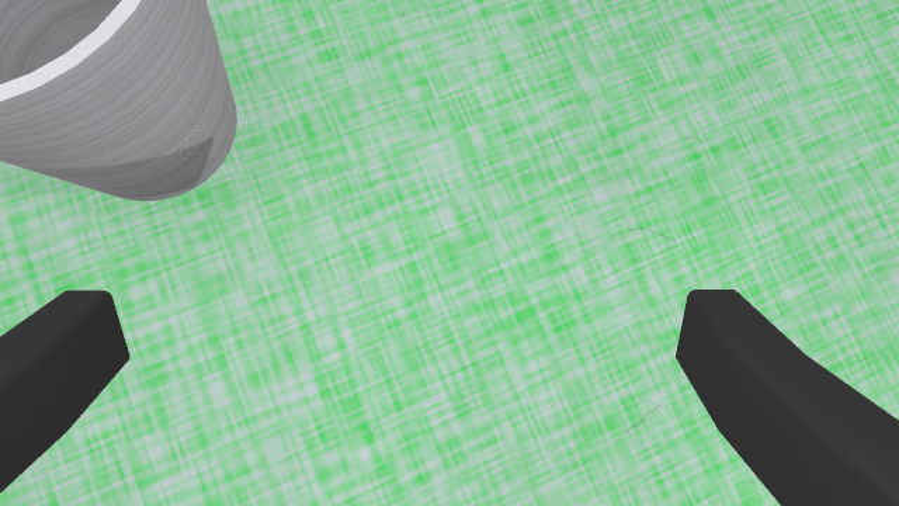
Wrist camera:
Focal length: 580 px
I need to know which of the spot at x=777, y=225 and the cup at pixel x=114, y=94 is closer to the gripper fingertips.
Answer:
the cup at pixel x=114, y=94
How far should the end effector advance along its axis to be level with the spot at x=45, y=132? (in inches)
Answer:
1.1 inches
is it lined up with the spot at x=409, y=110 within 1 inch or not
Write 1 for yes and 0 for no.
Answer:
1
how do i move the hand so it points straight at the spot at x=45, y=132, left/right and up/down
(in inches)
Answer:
2.9 inches to the left / 1.1 inches up
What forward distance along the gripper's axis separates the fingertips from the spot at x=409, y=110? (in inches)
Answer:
5.0 inches
